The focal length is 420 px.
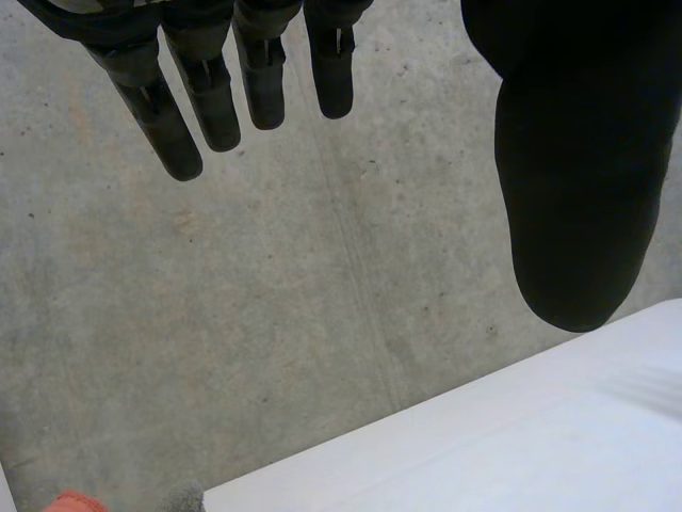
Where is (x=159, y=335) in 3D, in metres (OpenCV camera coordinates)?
(-0.276, 0.115, 0.630)

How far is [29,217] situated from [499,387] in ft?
2.510

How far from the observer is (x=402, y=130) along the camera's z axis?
73.8cm

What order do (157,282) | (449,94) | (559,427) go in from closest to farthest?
(559,427), (157,282), (449,94)

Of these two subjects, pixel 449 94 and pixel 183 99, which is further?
pixel 449 94

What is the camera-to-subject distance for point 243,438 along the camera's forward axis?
0.657 metres

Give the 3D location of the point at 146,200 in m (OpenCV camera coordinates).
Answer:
(-0.296, -0.090, 0.631)

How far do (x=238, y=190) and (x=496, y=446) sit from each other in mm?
518

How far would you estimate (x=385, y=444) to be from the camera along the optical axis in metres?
0.618

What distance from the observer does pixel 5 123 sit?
22.98 inches

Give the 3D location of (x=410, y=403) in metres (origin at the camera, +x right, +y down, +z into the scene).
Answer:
(0.119, 0.251, 0.726)

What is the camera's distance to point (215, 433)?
2.122ft

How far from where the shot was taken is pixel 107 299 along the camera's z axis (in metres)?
0.614

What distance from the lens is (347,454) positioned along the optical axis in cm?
62.0

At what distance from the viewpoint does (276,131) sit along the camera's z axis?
26.86 inches

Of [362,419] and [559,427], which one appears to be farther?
[362,419]

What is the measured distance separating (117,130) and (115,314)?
274 mm

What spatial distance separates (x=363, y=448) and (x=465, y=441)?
6.02 inches

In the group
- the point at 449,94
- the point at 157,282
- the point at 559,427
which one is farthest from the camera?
the point at 449,94

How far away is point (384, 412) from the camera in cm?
71.5

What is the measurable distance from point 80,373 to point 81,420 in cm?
6.8

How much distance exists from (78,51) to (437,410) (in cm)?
77.5

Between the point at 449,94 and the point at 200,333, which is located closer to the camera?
the point at 200,333
